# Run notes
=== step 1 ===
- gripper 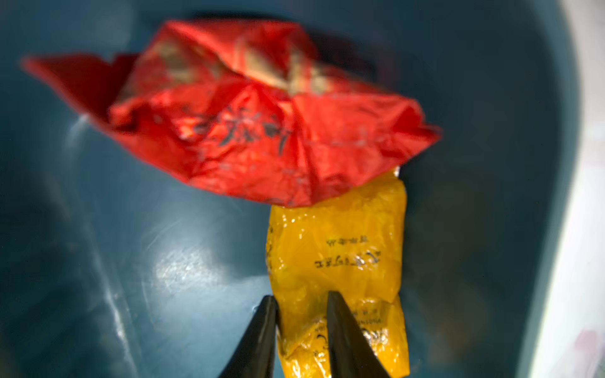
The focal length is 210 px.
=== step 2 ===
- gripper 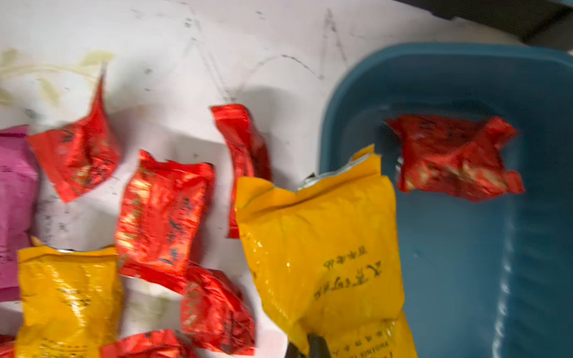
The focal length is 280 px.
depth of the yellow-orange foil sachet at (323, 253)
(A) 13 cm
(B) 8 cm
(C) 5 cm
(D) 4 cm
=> B
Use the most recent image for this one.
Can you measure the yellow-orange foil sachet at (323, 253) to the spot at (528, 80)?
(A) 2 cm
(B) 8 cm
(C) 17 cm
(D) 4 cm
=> C
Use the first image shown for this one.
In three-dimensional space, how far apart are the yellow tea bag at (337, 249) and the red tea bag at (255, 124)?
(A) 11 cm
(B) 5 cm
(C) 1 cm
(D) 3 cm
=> B
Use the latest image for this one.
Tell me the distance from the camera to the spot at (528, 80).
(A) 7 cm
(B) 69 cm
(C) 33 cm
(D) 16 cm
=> D
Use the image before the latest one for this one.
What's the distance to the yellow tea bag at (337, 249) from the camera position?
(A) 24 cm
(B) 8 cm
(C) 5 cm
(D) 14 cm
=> B
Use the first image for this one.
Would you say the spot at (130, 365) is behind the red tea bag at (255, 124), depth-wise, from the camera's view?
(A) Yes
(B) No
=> A
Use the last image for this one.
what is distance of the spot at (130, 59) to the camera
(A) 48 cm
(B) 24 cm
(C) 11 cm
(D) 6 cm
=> B
